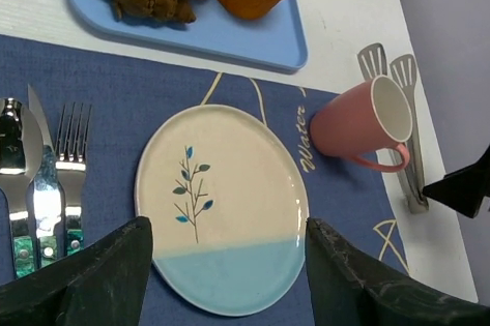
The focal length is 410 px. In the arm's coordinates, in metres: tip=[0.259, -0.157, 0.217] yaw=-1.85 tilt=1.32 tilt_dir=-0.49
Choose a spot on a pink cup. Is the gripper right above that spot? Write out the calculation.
Pink cup: pixel (368, 119)
Spot straight below the gripper: (59, 277)
Gap right in the picture ≈ 0.268 m
Gap up in the picture ≈ 0.184 m
Picture right, in the arm's axes = (cos(yaw), sin(yaw)) = (cos(-1.85), sin(-1.85)) = (-0.276, -0.961)
Picture up, in the arm's axes = (-sin(yaw), cos(yaw)) = (0.961, -0.276)
Move = gap right · picture right + gap up · picture up = 0.268 · (-0.276, -0.961) + 0.184 · (0.961, -0.276) = (0.103, -0.308) m
Goal = tip + move = (0.259, -0.157) + (0.103, -0.308) = (0.362, -0.465) m
Length of the move = √(0.103² + (-0.308)²) = 0.325 m
Lined up (within 0.02 m)? 0.325 ≥ 0.02, so no
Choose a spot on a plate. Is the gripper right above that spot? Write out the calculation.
Plate: pixel (230, 255)
Spot straight below the gripper: (59, 277)
Gap right in the picture ≈ 0.152 m
Gap up in the picture ≈ 0.034 m
Picture right, in the arm's axes = (cos(yaw), sin(yaw)) = (cos(-1.85), sin(-1.85)) = (-0.276, -0.961)
Picture up, in the arm's axes = (-sin(yaw), cos(yaw)) = (0.961, -0.276)
Move = gap right · picture right + gap up · picture up = 0.152 · (-0.276, -0.961) + 0.034 · (0.961, -0.276) = (-0.009, -0.155) m
Goal = tip + move = (0.259, -0.157) + (-0.009, -0.155) = (0.250, -0.312) m
Length of the move = √((-0.009)² + (-0.155)²) = 0.155 m
Lined up (within 0.02 m)? 0.155 ≥ 0.02, so no
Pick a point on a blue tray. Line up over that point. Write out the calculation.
Blue tray: pixel (271, 41)
Spot straight below the gripper: (59, 277)
Gap right in the picture ≈ 0.207 m
Gap up in the picture ≈ 0.310 m
Picture right, in the arm's axes = (cos(yaw), sin(yaw)) = (cos(-1.85), sin(-1.85)) = (-0.276, -0.961)
Picture up, in the arm's axes = (-sin(yaw), cos(yaw)) = (0.961, -0.276)
Move = gap right · picture right + gap up · picture up = 0.207 · (-0.276, -0.961) + 0.310 · (0.961, -0.276) = (0.241, -0.284) m
Goal = tip + move = (0.259, -0.157) + (0.241, -0.284) = (0.500, -0.441) m
Length of the move = √(0.241² + (-0.284)²) = 0.372 m
Lined up to begin with (within 0.02 m)? 0.372 ≥ 0.02, so no
